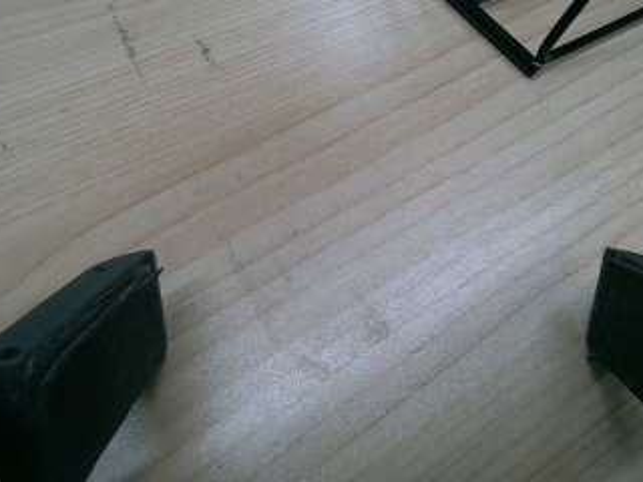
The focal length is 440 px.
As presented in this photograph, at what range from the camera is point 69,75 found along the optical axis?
0.449 ft

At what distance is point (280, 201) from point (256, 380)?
4.5 cm

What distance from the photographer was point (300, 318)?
0.101 meters

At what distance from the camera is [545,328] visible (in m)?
0.098

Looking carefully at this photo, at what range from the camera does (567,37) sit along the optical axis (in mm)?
138

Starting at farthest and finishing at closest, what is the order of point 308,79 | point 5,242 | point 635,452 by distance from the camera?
point 308,79
point 5,242
point 635,452

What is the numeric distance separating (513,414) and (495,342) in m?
0.015

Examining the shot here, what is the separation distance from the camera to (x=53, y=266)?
109 millimetres

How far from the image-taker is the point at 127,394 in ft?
0.249

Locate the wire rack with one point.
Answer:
(547, 39)

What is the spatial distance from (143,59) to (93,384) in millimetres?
111

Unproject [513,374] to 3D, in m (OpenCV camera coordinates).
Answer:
(0.042, 0.029, 0.093)

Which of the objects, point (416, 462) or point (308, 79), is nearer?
point (416, 462)

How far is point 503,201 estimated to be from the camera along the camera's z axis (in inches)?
4.43

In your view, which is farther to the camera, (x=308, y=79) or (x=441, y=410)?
(x=308, y=79)

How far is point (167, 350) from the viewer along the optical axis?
9.7cm

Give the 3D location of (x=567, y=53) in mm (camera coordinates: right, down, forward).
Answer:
(76, -58, 133)

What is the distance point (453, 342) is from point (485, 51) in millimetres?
95
